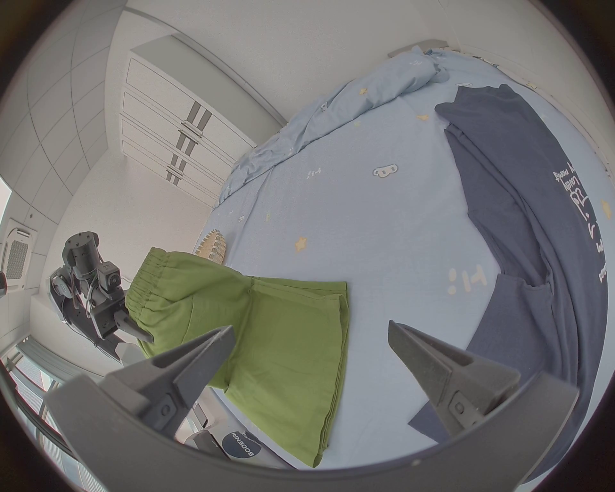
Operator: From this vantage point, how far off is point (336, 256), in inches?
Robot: Approx. 11.6 inches.
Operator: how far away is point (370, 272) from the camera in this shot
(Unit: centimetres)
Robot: Approx. 23.9 centimetres.
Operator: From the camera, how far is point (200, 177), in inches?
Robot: Approx. 68.6 inches.
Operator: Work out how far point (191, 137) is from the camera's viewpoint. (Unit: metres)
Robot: Approx. 1.198 metres.
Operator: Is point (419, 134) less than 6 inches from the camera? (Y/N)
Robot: N.
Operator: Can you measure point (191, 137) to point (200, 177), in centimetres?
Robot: Approx. 61.6 centimetres.
